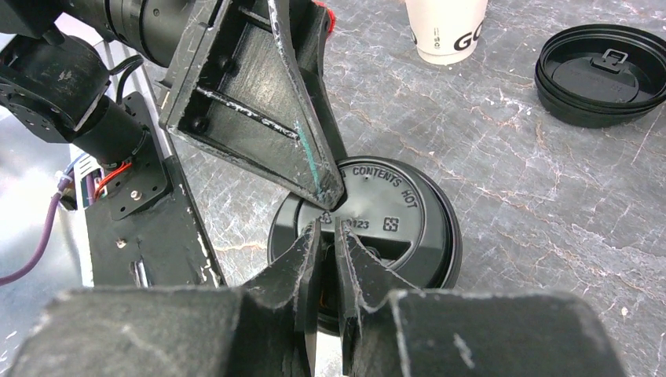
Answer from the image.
Operator: please estimate depth for the spot at (20, 293)
Robot: approx. 353 millimetres
Operator: For the log: distance between the spot at (103, 226) and the spot at (20, 293)?
Robot: approx. 106 millimetres
Operator: Tell me how far into the scene the spot at (63, 154) sits, measured from the camera.
Robot: approx. 458 millimetres
Operator: distance the spot at (356, 85) and the spot at (63, 154)
Robot: approx. 409 millimetres
Operator: How far are the spot at (64, 64) and the spot at (519, 262) from each other?
Robot: approx. 410 millimetres
Operator: In this picture, how far from the camera is the spot at (103, 226)?
Robot: approx. 363 millimetres
Operator: i need the depth for the spot at (356, 85)
Robot: approx. 366 millimetres
